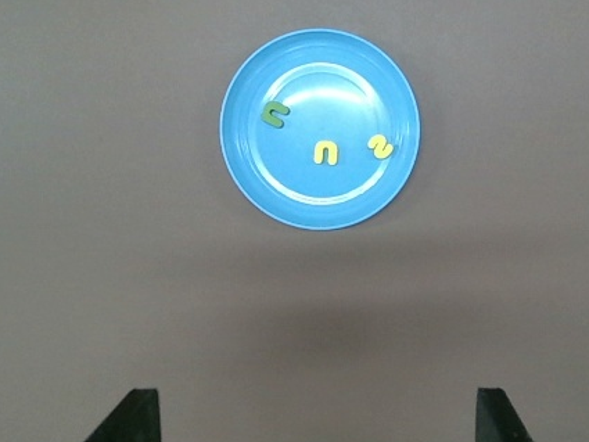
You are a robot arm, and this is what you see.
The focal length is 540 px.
Say the depth of the spot at pixel [467, 212]. I need it in inches. Round it. Just the number.
=> 21
Work out how far the blue plate at pixel [323, 67] is from the camera's viewpoint. I need it in inches. Round it. Just the number.
=> 21
Calculate the distance from the spot at pixel [534, 391] to the blue plate at pixel [323, 67]. I need it in inches. Round it. Just the number.
=> 16
Quick check: how far is the spot at pixel [395, 392] from the spot at pixel [69, 208]? I need it in inches. Round it. Just the number.
=> 16
Not the pixel distance, the real one: how far is the spot at pixel [467, 212] from the spot at pixel [86, 291]? I need it in inches. Round it. Just the number.
=> 16
Has the spot at pixel [534, 391] got more than 10 inches of space between it and the camera?
=> yes
Please report the distance between the lens and the spot at pixel [395, 392]. I need it in inches. Round it. Just the number.
=> 23
If you stretched a string from the spot at pixel [82, 63] straight to the spot at pixel [237, 327], how long would it be? I need it in inches. Round it. Just the number.
=> 13
